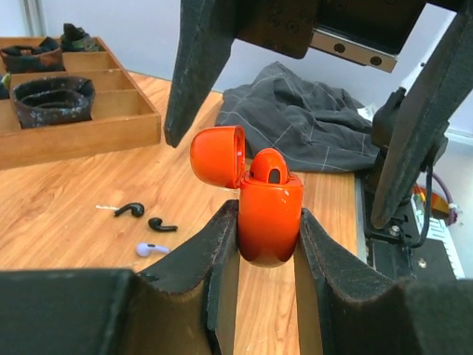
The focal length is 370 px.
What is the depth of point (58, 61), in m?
0.576
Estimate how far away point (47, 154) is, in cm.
45.7
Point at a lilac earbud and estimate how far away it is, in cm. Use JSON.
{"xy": [144, 249], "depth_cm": 36.5}
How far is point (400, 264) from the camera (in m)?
0.426
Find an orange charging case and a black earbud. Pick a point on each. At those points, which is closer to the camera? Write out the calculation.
Orange charging case: at (270, 197), depth ≈ 10.8 cm
Black earbud: at (136, 209), depth ≈ 41.1 cm
Depths: 10.8 < 41.1
Answer: orange charging case
